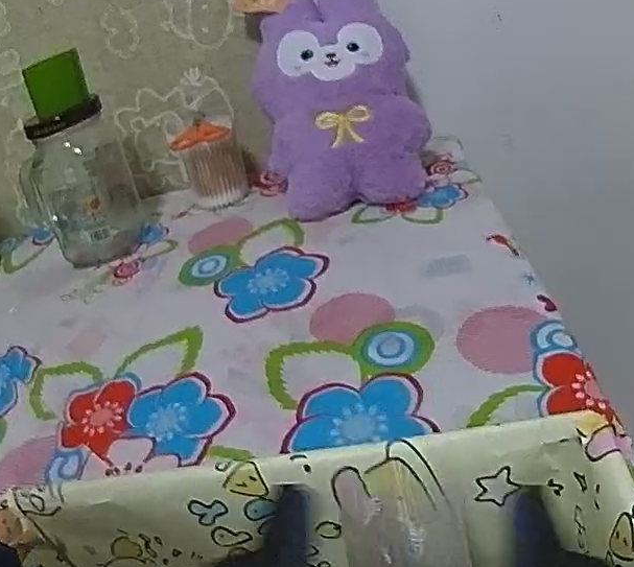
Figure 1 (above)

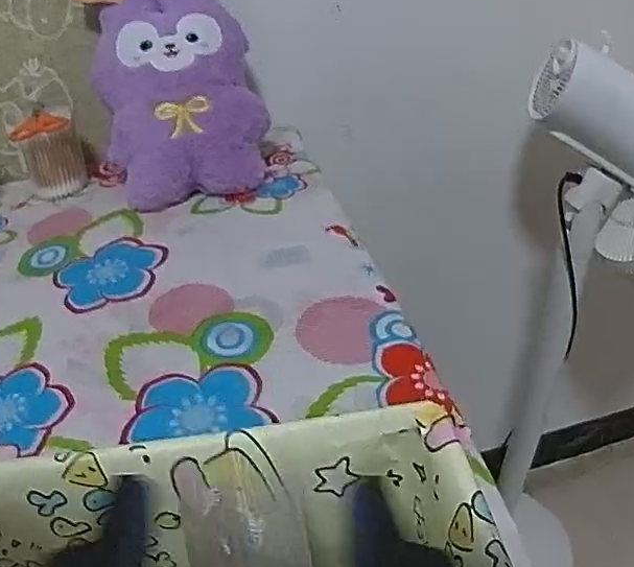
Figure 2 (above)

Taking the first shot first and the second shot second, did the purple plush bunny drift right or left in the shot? left
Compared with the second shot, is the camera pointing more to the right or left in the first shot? left
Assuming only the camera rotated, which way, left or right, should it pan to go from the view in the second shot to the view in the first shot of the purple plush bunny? left
